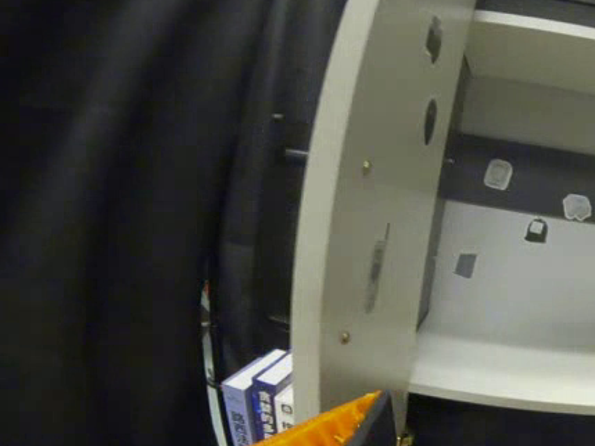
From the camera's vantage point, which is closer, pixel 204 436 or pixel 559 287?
pixel 559 287

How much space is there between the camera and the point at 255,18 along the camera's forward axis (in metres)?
0.706

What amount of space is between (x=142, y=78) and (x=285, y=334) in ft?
1.849

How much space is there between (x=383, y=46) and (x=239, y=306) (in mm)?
696

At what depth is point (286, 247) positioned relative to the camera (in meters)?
0.812

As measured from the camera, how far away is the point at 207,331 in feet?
2.736

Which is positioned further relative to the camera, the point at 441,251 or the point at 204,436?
the point at 204,436

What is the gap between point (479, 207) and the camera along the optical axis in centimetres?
63.1

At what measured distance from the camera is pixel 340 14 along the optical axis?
73.6cm

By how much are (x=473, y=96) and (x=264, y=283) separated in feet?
1.692

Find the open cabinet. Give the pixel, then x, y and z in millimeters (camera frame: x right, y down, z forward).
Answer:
(591, 159), at (427, -110, 542)

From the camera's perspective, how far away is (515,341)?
0.541 m

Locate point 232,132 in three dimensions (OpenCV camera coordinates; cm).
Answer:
(-12.0, -16.7, 74.3)

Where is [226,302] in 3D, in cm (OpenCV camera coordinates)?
(-14.1, 16.2, 81.7)

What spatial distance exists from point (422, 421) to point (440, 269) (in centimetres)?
28.3

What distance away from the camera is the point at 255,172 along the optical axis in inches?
30.35

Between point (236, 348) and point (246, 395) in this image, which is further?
point (236, 348)

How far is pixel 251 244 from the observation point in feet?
2.602
